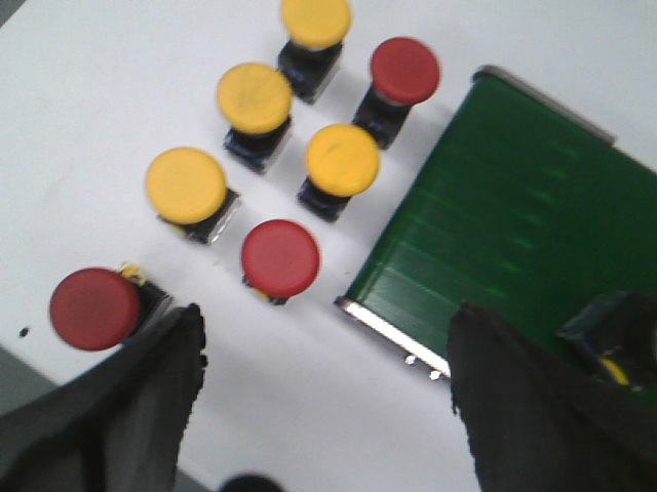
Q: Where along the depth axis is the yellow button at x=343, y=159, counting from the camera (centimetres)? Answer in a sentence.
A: The camera depth at the yellow button at x=343, y=159 is 25.3 cm.
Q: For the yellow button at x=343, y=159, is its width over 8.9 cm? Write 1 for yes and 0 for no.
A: 0
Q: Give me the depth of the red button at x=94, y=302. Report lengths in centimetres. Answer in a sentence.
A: Seen from the camera, the red button at x=94, y=302 lies at a depth of 22.9 cm.
